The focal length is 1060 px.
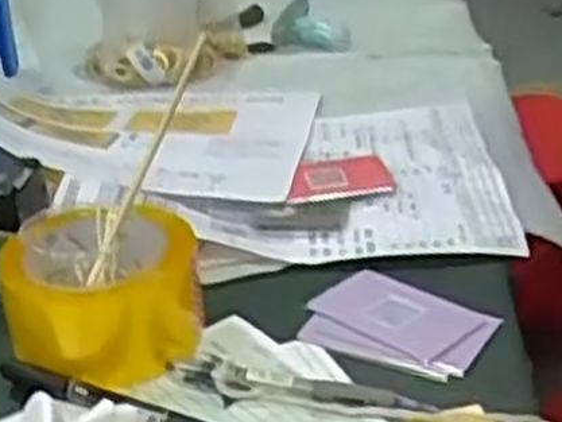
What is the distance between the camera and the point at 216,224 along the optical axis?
67.8cm

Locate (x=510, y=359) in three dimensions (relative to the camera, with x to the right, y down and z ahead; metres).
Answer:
(0.115, 0.075, 0.553)

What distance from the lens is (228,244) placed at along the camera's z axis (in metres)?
0.648

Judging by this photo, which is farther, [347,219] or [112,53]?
[112,53]

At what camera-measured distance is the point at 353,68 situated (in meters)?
0.876

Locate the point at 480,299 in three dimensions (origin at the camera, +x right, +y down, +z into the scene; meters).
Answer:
(0.111, 0.050, 0.611)

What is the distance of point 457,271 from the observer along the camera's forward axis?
0.628 m

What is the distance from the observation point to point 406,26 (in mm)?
997

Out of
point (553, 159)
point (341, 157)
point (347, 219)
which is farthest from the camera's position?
point (553, 159)

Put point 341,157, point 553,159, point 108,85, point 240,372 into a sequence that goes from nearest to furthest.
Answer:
1. point 240,372
2. point 341,157
3. point 108,85
4. point 553,159

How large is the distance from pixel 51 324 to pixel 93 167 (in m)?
0.195

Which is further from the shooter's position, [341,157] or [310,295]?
[341,157]

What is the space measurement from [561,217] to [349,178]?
2.302 ft

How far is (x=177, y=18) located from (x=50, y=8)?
11.9 cm

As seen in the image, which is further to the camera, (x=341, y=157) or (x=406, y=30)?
(x=406, y=30)

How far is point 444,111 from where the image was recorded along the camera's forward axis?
0.800 m

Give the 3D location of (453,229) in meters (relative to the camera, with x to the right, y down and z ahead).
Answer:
(0.102, 0.011, 0.650)

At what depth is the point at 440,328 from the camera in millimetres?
587

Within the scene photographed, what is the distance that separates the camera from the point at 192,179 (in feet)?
2.360

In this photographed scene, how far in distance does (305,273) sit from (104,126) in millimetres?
252

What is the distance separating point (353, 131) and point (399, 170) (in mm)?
71

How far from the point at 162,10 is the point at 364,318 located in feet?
1.597

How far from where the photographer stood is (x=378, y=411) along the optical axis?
519 mm
